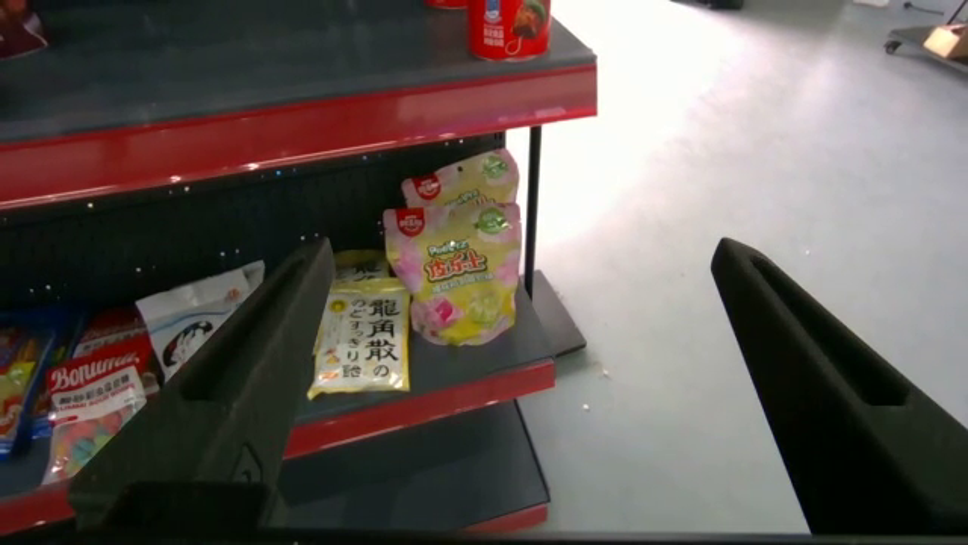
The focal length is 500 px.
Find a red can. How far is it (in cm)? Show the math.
Location: (507, 23)
Opposite edges: (468, 30), (548, 30)
Span in pixels = 548 - 468 = 80 px
Physical span ≈ 6.2 cm
Distance = focal length × physical span / span in pixels = 500 × 6.2 / 80 = 38.8 cm
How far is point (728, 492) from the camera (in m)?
1.196
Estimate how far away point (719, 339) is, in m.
1.476
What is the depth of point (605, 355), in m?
1.440
